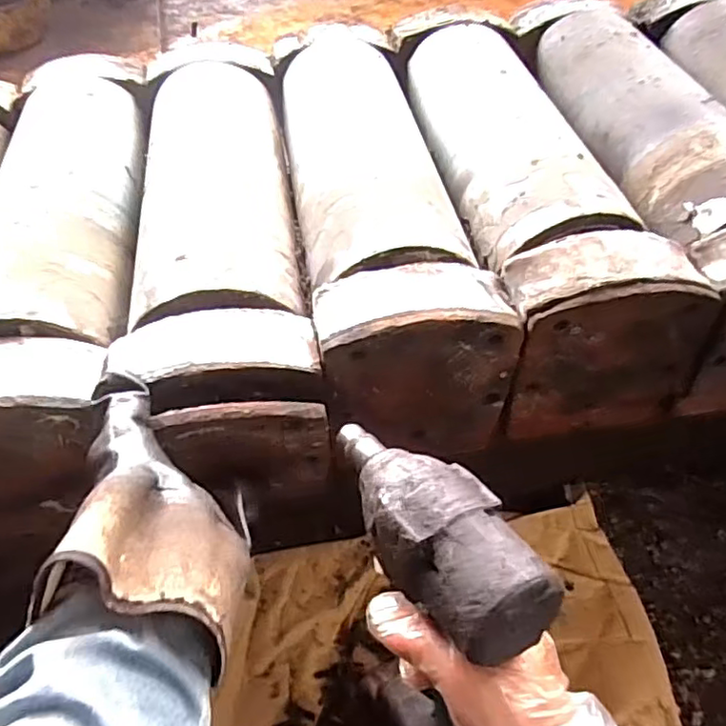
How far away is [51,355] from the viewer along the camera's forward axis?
472mm

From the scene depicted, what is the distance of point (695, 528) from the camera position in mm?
885

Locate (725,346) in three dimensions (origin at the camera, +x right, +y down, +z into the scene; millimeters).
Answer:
(313, -14, 538)

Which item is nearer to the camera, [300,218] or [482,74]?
[300,218]

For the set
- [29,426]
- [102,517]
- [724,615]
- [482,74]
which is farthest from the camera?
[724,615]

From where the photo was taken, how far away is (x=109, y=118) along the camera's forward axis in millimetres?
717

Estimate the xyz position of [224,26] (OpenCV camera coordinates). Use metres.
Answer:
(-0.460, -1.118, 2.069)

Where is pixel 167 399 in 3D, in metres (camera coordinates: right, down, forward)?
(-0.141, 0.026, 0.447)

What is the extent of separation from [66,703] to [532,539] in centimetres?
67.9

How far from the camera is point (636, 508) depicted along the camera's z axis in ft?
2.917

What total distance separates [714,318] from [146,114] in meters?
0.667

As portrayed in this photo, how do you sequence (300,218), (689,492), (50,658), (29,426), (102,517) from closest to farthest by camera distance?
(50,658) → (102,517) → (29,426) → (300,218) → (689,492)

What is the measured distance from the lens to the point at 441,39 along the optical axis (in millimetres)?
784

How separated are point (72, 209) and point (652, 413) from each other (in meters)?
0.583

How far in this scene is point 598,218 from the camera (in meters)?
0.517

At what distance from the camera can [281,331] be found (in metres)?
0.478

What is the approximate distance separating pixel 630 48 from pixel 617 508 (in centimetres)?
59.7

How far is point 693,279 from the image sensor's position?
19.69 inches

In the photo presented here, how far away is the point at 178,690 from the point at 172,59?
758mm

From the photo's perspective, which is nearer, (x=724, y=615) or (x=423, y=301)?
(x=423, y=301)

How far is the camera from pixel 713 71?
2.466 feet

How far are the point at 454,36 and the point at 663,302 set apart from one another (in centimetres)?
47.9

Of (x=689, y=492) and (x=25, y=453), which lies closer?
(x=25, y=453)
